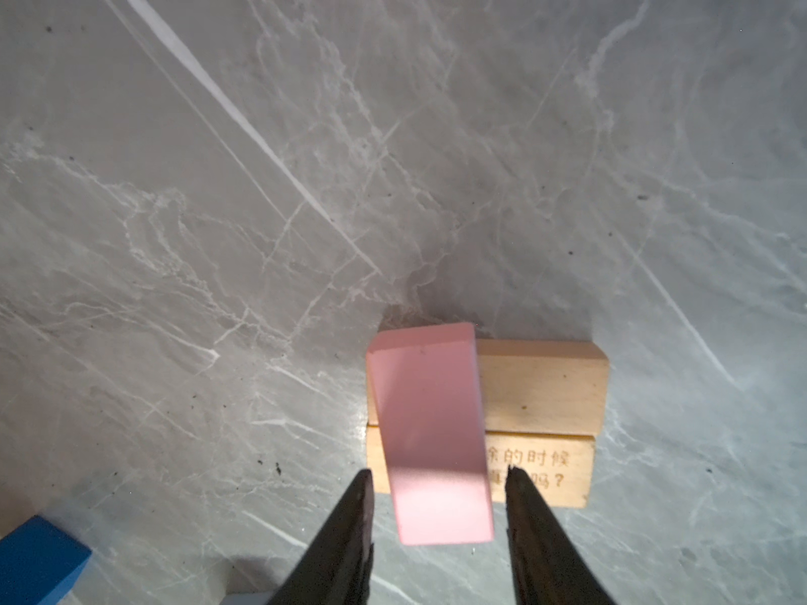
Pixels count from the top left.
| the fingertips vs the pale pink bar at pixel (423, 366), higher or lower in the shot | lower |
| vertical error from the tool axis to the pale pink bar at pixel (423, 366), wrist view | up 31 mm |
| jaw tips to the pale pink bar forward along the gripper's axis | 11 mm |
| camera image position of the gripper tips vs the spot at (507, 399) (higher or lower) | lower |
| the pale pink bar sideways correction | left 4 mm |
